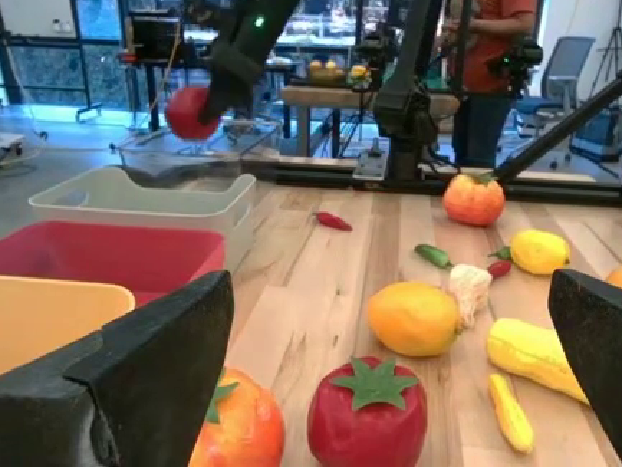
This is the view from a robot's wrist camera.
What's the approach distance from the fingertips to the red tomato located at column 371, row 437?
8.2 cm

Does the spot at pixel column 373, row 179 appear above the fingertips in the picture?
yes

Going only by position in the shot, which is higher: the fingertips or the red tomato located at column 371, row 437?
the fingertips

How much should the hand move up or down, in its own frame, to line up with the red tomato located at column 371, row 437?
12.8 cm down

